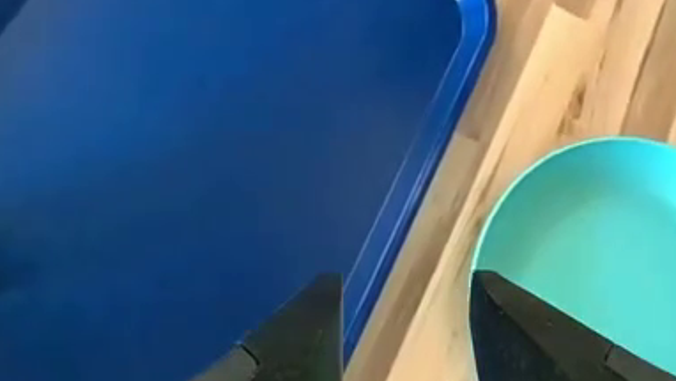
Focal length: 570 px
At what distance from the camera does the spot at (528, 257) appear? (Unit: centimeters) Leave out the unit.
43
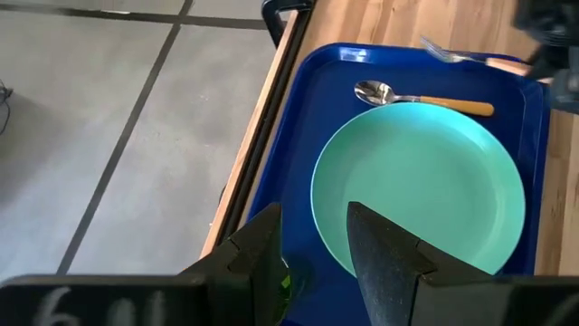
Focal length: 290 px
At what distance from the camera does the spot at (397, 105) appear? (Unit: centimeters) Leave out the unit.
42
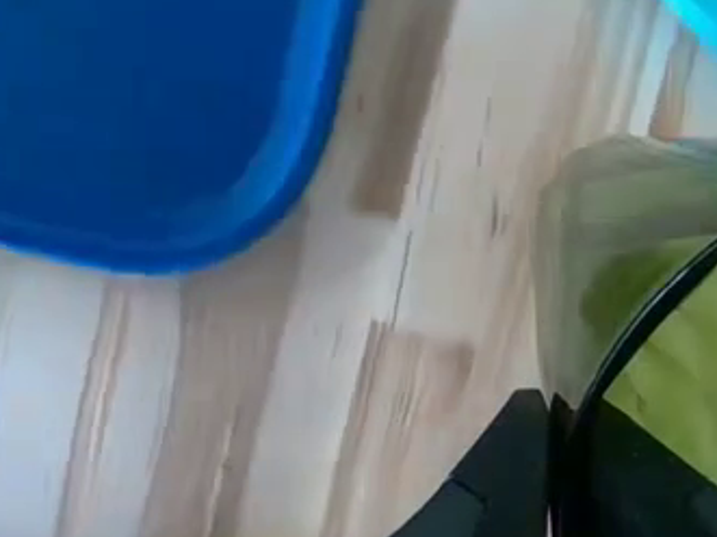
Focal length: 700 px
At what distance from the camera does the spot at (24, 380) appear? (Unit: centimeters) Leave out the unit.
30
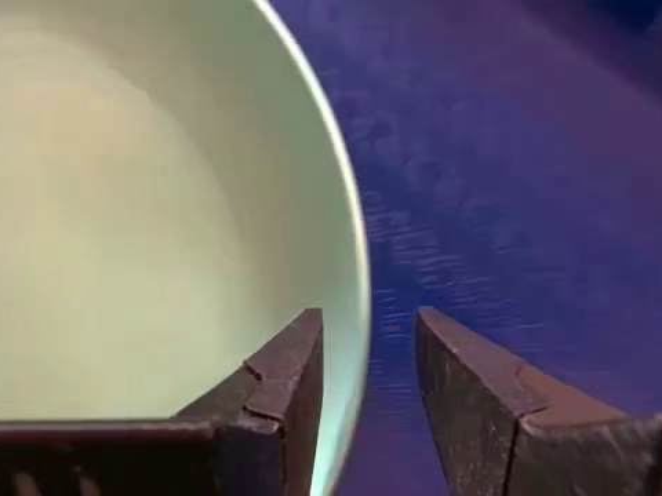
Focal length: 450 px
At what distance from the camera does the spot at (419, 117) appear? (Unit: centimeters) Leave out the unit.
15
